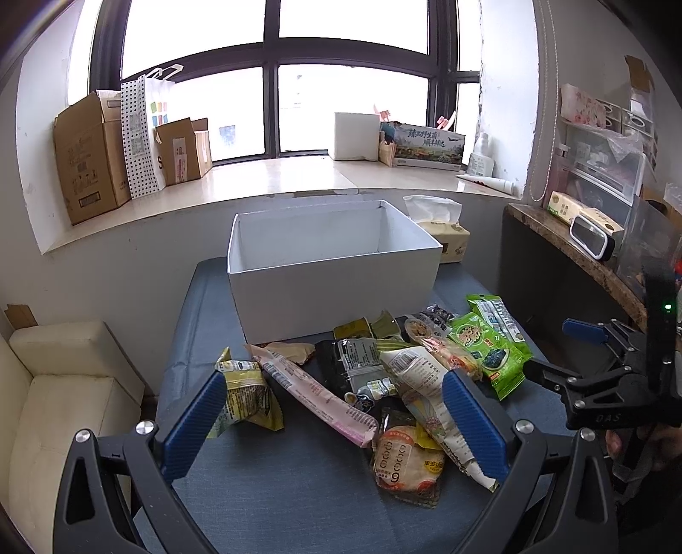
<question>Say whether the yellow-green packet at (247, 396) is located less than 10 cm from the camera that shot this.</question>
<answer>No.</answer>
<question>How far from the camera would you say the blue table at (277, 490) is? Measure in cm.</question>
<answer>20.2 cm.</answer>
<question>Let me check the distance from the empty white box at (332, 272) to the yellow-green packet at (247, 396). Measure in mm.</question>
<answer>172 mm.</answer>
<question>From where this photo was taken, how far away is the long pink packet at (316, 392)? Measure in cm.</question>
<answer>24.2 cm.</answer>
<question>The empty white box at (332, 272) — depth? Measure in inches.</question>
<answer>12.4 in.</answer>
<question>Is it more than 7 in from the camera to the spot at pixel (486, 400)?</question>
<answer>No.</answer>
